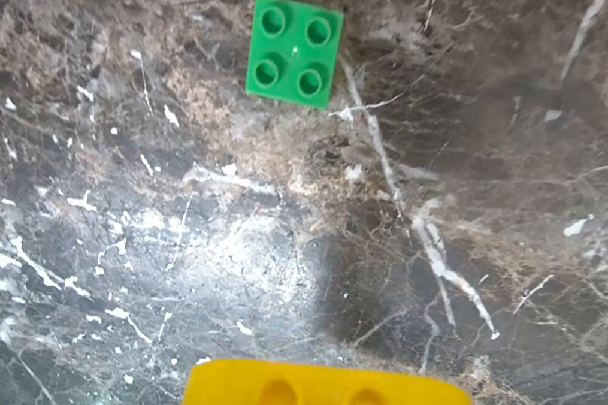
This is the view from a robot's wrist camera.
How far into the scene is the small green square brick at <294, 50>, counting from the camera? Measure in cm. 14.5 cm
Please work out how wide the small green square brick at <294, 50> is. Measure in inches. 1.3 in
